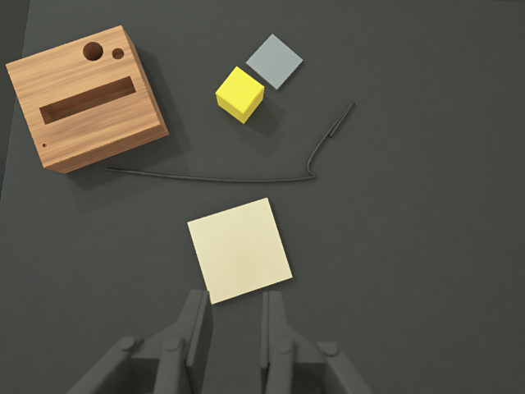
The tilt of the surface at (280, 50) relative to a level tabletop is 0°.
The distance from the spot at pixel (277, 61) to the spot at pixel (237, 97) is 0.081 meters.
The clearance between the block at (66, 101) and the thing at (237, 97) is 0.065 meters.
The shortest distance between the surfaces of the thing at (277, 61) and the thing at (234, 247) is 0.129 meters.
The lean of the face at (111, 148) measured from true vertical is 0°.
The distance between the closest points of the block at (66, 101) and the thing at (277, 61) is 0.114 meters.
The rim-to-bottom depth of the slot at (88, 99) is 0.022 meters.
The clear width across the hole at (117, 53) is 0.013 meters.
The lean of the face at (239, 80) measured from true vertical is 90°.
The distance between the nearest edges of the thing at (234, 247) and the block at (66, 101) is 0.103 meters.
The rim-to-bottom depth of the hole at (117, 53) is 0.009 meters.
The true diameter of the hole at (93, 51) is 0.021 meters.
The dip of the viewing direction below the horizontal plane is 84°.
